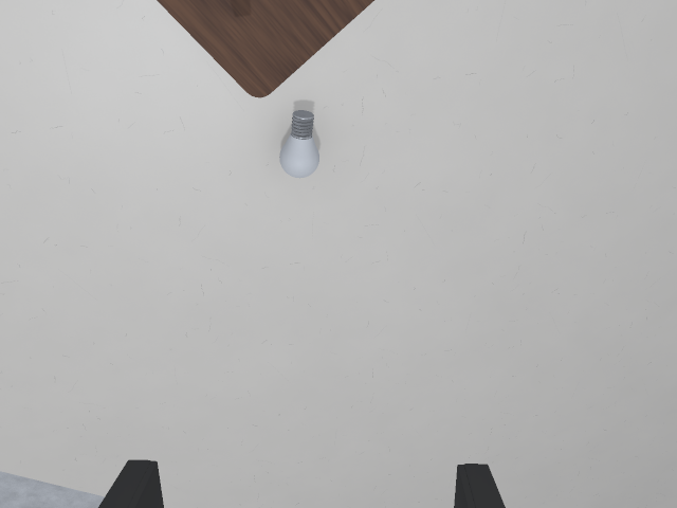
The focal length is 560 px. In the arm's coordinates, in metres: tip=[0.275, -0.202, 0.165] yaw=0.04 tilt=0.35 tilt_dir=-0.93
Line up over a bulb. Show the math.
Bulb: at (300, 147)
Spot straight below the gripper: (249, 101)
Error right in the image ~ 0.025 m
Error up in the image ~ -0.021 m
Image right, in the arm's axes = (cos(yaw), sin(yaw)) = (cos(0.04), sin(0.04)) = (0.999, 0.040)
Image up, in the arm's axes = (-sin(yaw), cos(yaw)) = (-0.040, 0.999)
Move = error right * image right + error up * image up = 0.025 * (0.999, 0.040) + (-0.021) * (-0.040, 0.999) = (0.026, -0.020) m
Goal = tip + move = (0.275, -0.202) + (0.026, -0.020) = (0.301, -0.222) m
Distance to move = sqrt(0.026**2 + (-0.020)**2) = 0.033 m
Already lined up (within 0.02 m)? 0.033 >= 0.02, so no
